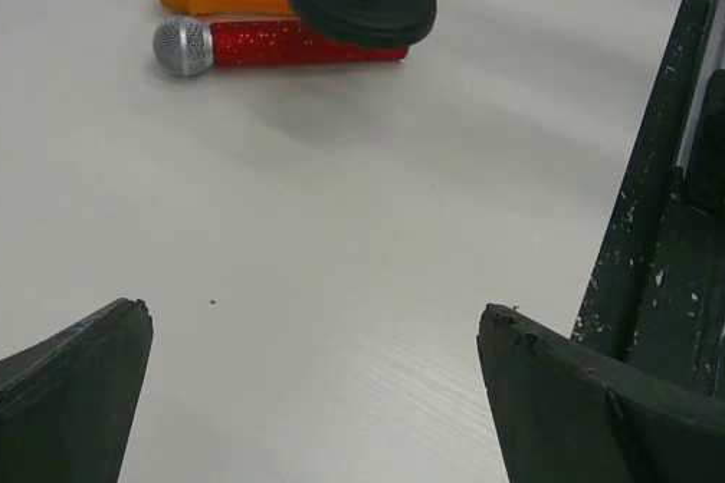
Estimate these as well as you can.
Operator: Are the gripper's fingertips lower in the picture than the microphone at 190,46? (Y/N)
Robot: Y.
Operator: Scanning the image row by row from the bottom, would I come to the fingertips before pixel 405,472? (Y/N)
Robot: N.
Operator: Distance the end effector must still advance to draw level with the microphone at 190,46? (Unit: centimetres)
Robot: That'd be 35 centimetres.
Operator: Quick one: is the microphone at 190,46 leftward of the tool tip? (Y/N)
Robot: Y
